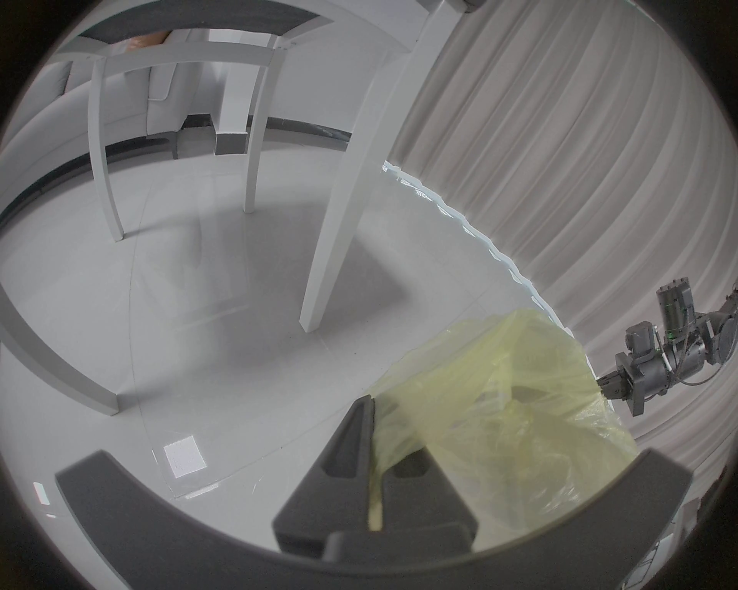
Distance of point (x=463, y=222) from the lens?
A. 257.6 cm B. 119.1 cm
B.
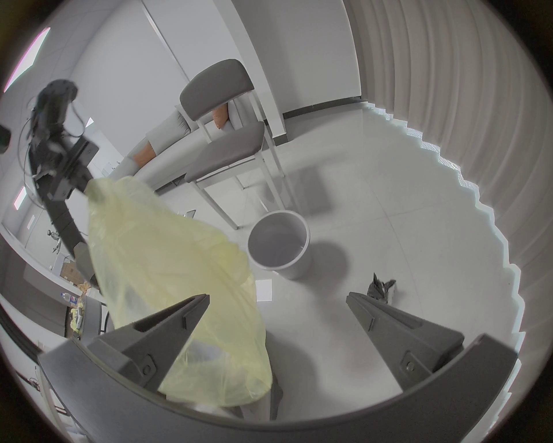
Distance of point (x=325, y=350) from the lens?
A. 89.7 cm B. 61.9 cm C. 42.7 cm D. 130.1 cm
C.
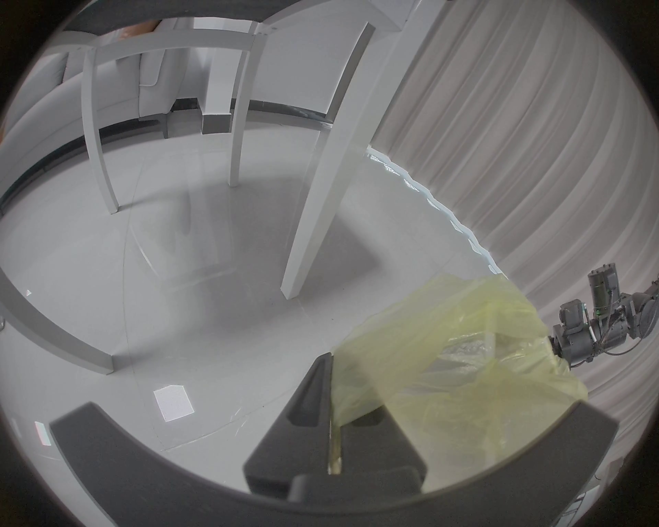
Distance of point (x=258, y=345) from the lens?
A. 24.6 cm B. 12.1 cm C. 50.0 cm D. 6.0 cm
A.
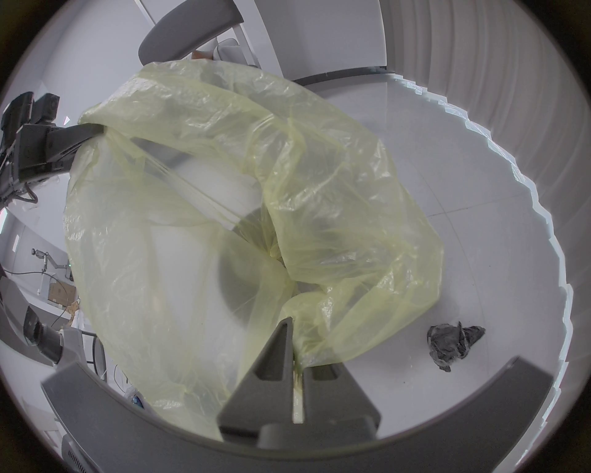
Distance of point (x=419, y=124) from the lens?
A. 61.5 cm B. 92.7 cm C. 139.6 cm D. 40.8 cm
A.
